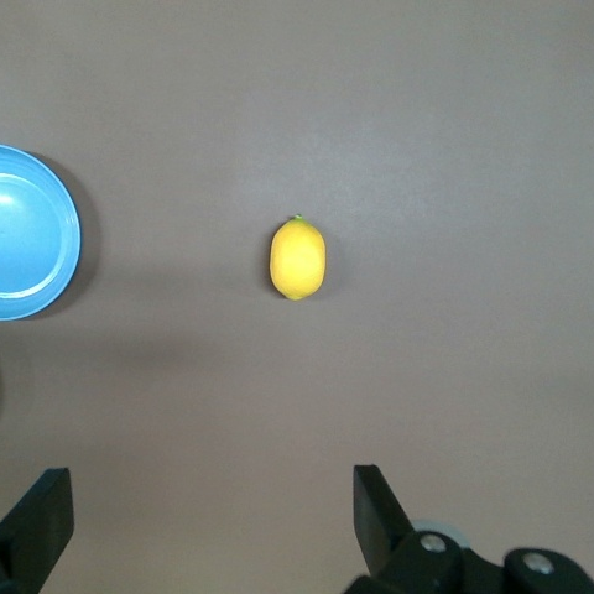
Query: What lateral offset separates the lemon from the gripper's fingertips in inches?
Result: right 2.7
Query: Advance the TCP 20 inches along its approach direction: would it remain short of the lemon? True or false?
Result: false
